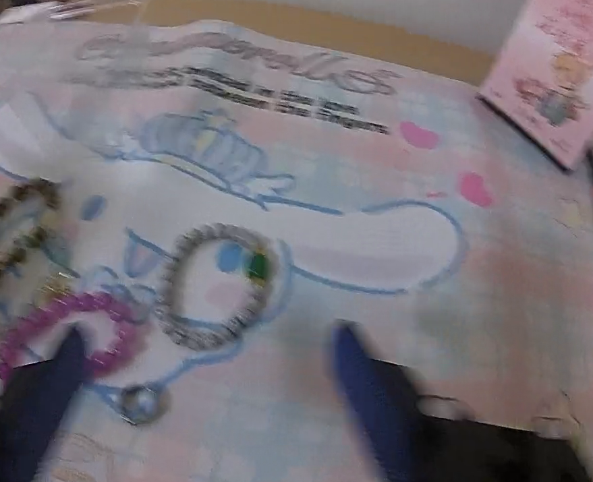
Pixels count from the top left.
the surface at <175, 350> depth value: 0.189 m.
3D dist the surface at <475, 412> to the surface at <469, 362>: 0.028 m.
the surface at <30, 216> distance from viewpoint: 0.212 m.
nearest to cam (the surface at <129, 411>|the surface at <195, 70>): The surface at <129, 411>.
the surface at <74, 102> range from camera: 0.262 m.
